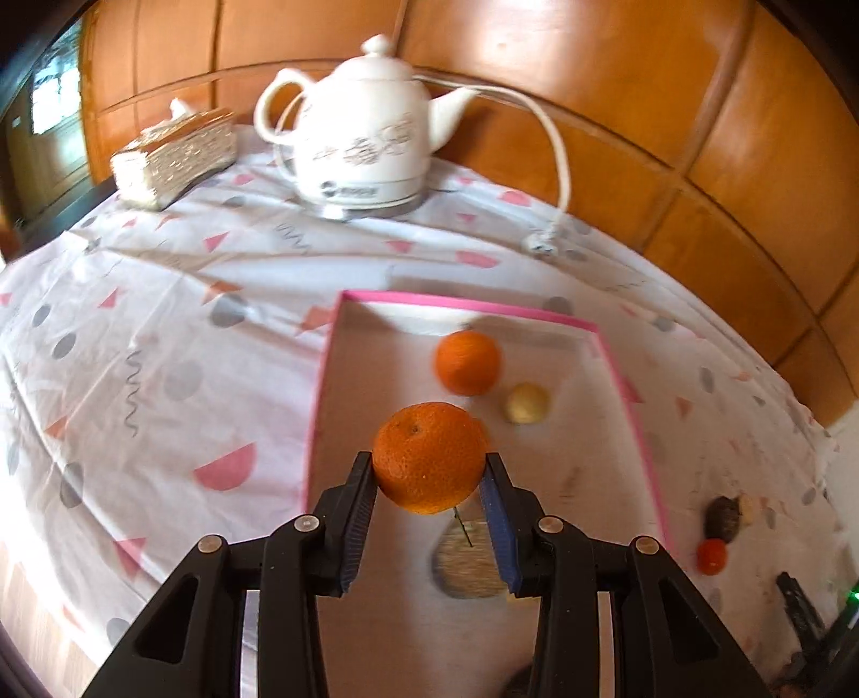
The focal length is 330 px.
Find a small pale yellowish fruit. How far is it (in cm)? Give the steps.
Pixel: (528, 403)
Edge pixels: (527, 383), (527, 424)
Size in pixels = 424 - 383 = 41 px
True size ~ 2.4 cm
Depth = focal length * true size / size in pixels = 330 * 2.4 / 41 = 19.3 cm
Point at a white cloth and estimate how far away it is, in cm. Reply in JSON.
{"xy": [215, 349], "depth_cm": 18.7}
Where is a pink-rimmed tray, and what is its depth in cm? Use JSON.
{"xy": [573, 412], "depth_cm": 20.8}
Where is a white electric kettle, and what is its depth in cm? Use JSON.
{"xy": [365, 140], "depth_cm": 23.9}
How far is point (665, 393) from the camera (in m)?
0.254
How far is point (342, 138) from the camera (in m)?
0.236
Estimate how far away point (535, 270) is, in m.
0.262
